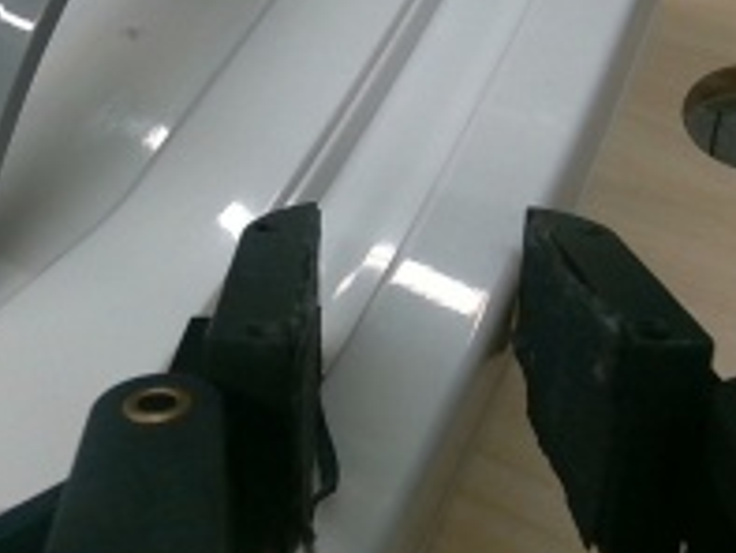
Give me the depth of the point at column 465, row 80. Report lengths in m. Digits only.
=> 0.138
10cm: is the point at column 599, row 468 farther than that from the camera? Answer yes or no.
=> No
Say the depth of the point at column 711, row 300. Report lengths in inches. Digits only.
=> 9.7
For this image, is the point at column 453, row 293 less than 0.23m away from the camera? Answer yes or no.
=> Yes
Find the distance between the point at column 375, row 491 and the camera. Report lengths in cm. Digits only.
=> 8.9
